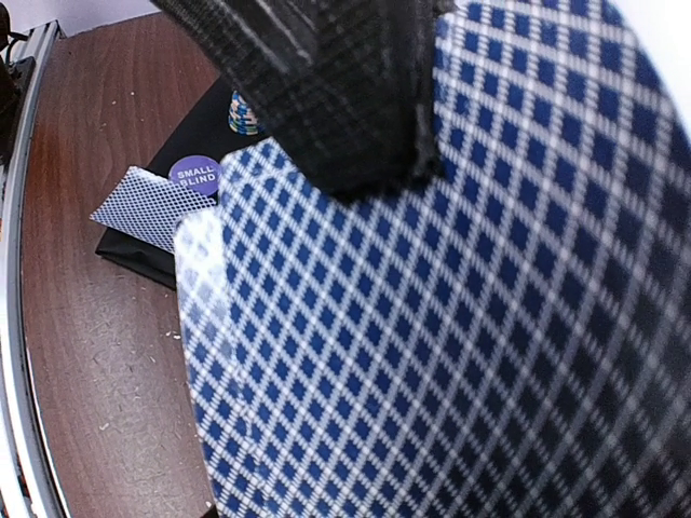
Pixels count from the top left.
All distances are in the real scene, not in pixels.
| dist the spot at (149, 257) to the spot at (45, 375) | 0.122 m |
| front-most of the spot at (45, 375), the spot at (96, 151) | The spot at (45, 375) |
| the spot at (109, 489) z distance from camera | 0.170 m |
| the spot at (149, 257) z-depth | 0.233 m |
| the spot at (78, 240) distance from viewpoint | 0.239 m |
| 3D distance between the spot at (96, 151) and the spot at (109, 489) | 0.285 m |
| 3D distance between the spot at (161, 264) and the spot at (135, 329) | 0.050 m |
